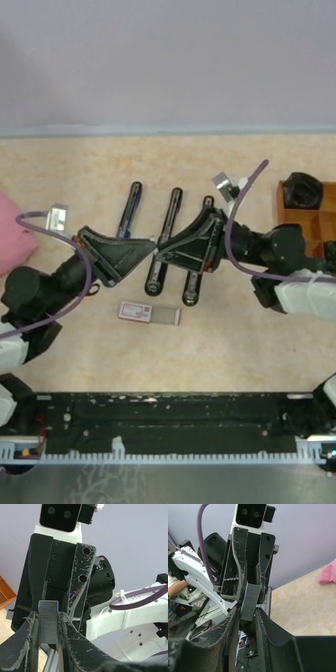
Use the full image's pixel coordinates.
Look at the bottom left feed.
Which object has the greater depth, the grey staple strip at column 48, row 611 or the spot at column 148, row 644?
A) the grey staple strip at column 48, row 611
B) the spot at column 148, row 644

B)

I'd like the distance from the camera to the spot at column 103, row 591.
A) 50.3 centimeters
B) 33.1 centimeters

B)

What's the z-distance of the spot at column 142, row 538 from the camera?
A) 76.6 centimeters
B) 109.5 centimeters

A)

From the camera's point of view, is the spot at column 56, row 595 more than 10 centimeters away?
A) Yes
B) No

A)

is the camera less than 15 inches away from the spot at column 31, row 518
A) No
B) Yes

A)

